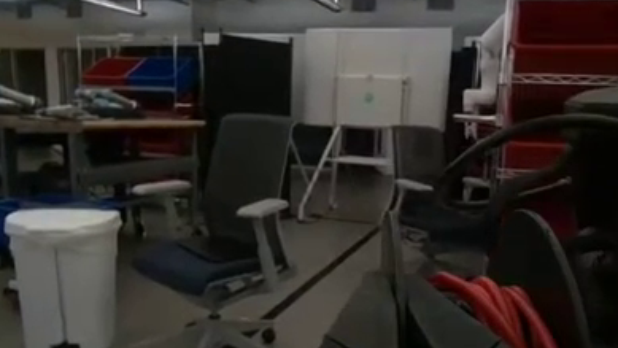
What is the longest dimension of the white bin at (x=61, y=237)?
around 0.598m
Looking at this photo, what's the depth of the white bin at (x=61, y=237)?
That's 2.146m.
